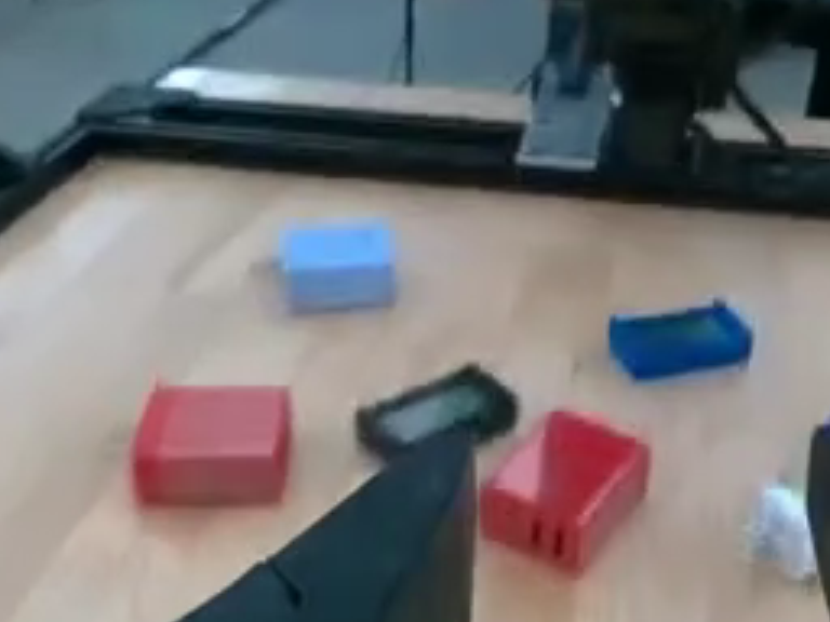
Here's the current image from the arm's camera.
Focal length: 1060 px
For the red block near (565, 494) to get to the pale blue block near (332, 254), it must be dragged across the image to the left.
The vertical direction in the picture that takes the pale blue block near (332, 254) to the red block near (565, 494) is down.
